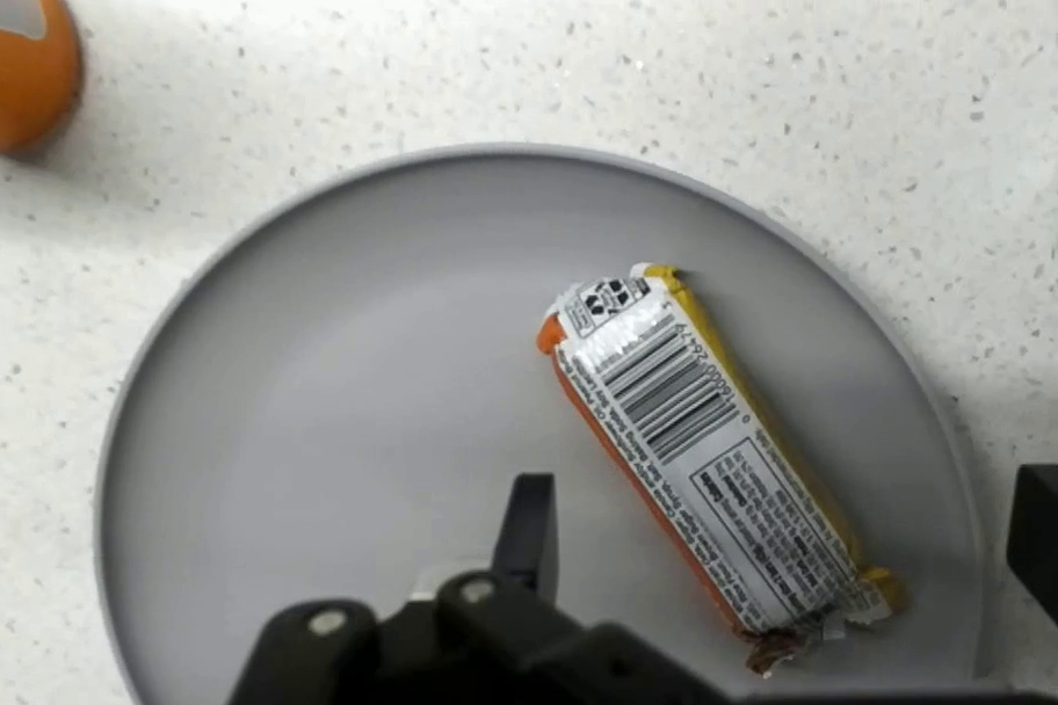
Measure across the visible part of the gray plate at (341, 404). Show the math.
Real size ≈ 24.1 cm
Edges: (99, 483), (926, 392)
Size in pixels = √((926 − 99)² + (483 − 392)²) = 832 px
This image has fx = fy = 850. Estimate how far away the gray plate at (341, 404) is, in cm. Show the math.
Depth = focal length × real size ÷ size in pixels = 850 × 24.1 ÷ 832 = 24.6 cm
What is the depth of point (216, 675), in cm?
27.8
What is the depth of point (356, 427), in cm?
25.6
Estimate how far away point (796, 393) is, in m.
0.239
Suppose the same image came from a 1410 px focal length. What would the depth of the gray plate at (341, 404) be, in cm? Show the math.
Depth = focal length × real size ÷ size in pixels = 1410 × 24.1 ÷ 832 = 40.8 cm
